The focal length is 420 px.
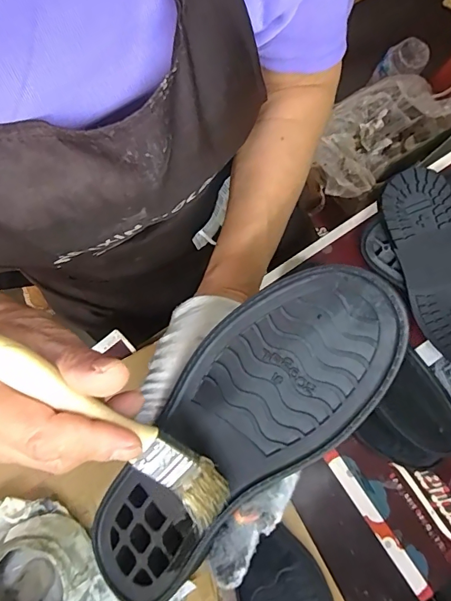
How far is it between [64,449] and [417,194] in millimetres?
366

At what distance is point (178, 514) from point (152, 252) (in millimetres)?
242

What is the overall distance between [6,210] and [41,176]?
0.027 metres

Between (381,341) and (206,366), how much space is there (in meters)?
0.089

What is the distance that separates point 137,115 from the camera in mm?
172

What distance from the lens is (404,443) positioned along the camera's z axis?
405 millimetres

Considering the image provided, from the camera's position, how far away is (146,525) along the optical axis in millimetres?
230

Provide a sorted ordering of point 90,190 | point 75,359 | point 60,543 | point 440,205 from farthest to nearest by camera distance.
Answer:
point 440,205, point 60,543, point 90,190, point 75,359

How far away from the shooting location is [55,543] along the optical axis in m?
0.333

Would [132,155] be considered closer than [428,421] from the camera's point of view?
Yes

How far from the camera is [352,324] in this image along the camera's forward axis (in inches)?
7.84

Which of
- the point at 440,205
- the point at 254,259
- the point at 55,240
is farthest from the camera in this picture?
the point at 440,205

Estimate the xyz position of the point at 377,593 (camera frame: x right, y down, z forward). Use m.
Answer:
(0.137, 0.266, 0.411)

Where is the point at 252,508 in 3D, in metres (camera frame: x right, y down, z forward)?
(0.012, 0.099, 0.208)

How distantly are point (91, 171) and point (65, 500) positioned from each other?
12.46 inches

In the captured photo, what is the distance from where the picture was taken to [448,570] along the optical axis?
422mm

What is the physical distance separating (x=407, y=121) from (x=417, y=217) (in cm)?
89.3

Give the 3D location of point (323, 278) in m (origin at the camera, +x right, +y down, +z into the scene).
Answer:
(0.045, -0.011, 0.201)

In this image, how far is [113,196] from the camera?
0.211 m

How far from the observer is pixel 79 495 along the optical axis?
0.389 m

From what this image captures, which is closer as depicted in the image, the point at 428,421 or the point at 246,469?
the point at 246,469

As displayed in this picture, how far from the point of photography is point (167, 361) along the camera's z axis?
247 mm

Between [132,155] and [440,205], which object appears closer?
[132,155]
